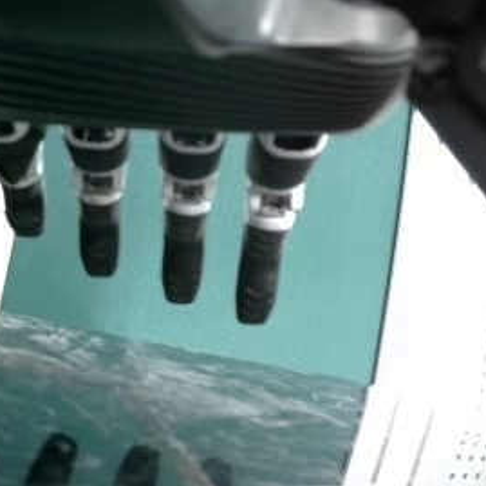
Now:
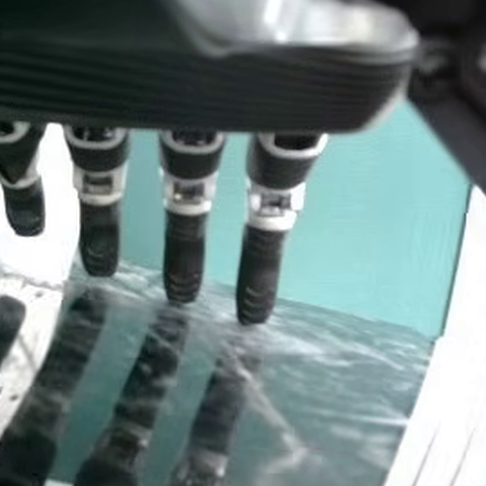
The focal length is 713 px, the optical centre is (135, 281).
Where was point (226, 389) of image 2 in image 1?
[158, 466]
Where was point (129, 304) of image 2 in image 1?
[48, 370]
